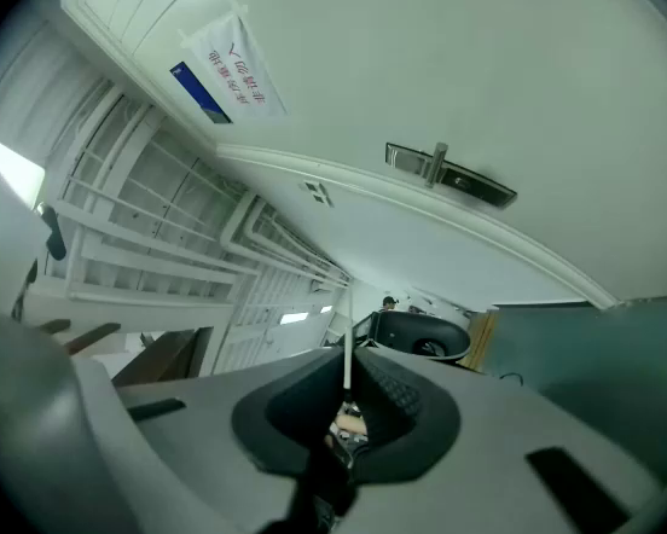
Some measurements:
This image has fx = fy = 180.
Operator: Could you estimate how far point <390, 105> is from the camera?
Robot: 28.4 cm.
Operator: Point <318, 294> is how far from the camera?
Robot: 396.2 cm.
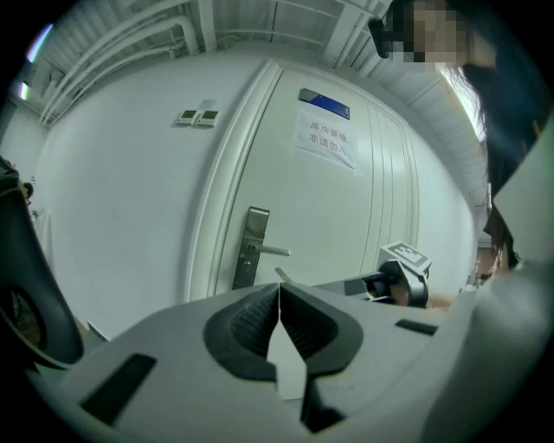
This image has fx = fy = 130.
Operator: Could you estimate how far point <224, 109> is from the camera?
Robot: 47.5 cm.
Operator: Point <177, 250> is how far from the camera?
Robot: 40.9 cm.
